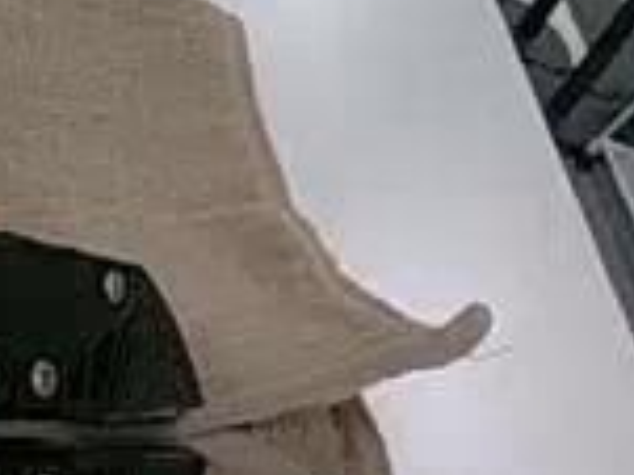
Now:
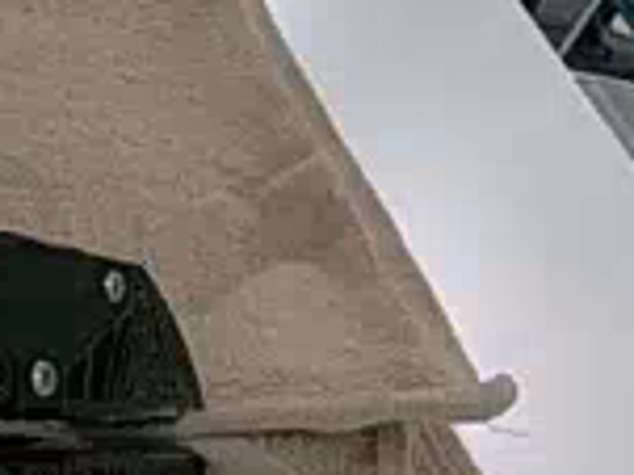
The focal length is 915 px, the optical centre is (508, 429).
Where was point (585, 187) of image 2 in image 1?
[574, 369]
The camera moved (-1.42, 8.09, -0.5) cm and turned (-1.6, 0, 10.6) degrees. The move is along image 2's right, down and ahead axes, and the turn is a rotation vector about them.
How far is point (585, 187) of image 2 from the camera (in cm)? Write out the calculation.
Match in image 1: (574, 369)
Lens distortion: small
Corrected for the turn = (574, 369) rotated by (1.6, 0, -10.6) degrees = (560, 332)
Disparity in y = 332 - 187 = 145 px
Pixels from centre = 332 - 429 = -97 px
Depth = (focal length · move down - pixels from centre · move ahead) / disparity = (915 · 8.09 - (-97) · (-0.5)) / 145 = (7402.35 - 48.5) / 145 = 7353.85 / 145 = 50.7 cm
